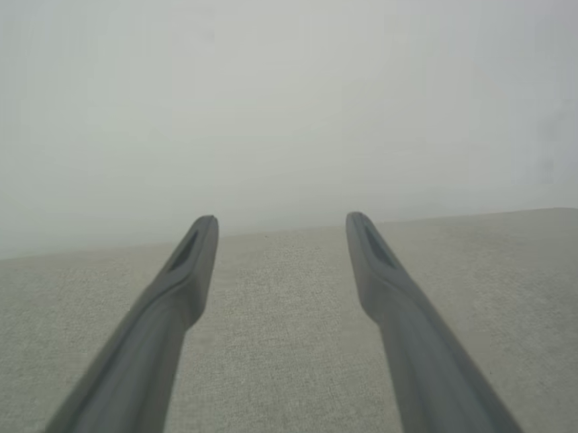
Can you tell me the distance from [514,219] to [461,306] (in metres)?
0.284

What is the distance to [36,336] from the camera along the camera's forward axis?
27.7 centimetres

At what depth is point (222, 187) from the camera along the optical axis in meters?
0.585

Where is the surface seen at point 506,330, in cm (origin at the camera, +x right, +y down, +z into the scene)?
(19.0, 10.0, 28.0)

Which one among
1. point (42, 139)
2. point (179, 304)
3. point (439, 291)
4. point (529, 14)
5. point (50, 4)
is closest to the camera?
point (179, 304)

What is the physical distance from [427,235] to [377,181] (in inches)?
9.04

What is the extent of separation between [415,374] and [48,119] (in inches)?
23.28

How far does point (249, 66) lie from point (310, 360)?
17.04 inches

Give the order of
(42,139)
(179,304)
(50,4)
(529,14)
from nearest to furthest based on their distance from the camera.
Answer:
1. (179,304)
2. (50,4)
3. (42,139)
4. (529,14)

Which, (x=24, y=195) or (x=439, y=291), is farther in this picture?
(x=24, y=195)

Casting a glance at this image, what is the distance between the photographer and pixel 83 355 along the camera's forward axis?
0.851 ft

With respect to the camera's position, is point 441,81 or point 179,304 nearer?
point 179,304

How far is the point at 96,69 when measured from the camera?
46.1 centimetres

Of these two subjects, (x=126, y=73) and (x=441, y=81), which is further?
(x=441, y=81)

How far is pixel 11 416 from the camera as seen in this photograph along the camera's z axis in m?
0.215

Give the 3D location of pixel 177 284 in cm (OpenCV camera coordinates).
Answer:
(-2.7, 1.7, 8.2)

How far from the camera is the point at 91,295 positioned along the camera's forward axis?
1.072ft

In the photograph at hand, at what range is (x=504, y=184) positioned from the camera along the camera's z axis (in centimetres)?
73.5

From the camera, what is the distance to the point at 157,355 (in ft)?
0.227

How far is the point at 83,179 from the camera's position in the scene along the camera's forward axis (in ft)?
1.740

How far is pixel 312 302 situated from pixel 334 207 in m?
0.366

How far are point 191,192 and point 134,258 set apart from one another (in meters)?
0.204

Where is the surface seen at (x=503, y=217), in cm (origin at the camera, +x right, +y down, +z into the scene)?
(34.7, 0.1, 51.1)
